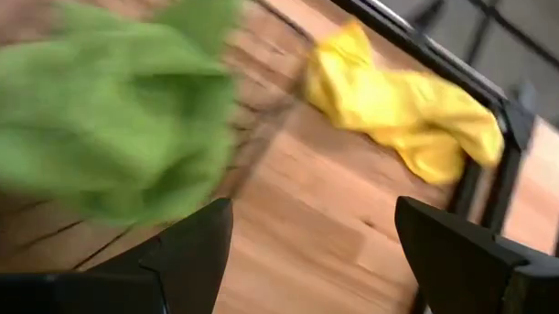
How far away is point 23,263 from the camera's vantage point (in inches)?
10.37

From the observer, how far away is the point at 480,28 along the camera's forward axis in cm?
162.4

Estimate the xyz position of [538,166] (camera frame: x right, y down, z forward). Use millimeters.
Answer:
(376, 13, 415)

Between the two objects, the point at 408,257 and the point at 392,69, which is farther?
the point at 392,69

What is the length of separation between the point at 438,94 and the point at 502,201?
6.63 inches

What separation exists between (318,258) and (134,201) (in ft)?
0.651

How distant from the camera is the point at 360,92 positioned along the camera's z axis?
341 mm

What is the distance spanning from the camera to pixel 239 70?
0.337m

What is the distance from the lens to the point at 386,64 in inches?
15.09

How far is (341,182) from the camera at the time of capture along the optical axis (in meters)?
0.346

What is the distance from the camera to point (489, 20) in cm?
165.1

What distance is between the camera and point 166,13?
239 millimetres

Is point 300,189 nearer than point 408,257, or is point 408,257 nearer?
point 408,257

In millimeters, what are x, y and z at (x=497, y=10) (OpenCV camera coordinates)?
(1267, -852, 1677)

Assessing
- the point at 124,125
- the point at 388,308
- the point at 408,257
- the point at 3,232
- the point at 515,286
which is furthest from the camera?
the point at 388,308

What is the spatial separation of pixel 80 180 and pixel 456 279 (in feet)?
0.779

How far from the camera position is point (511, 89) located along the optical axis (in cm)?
161.5

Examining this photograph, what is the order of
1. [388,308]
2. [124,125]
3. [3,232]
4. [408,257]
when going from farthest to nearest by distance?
[388,308]
[3,232]
[124,125]
[408,257]

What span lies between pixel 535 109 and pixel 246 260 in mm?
2037

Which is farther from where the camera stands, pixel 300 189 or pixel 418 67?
pixel 418 67

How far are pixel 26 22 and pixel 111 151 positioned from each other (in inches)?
7.92

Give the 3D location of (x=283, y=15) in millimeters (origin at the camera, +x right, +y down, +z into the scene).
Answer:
(5, -172, 360)

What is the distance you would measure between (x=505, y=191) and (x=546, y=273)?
41.1 cm
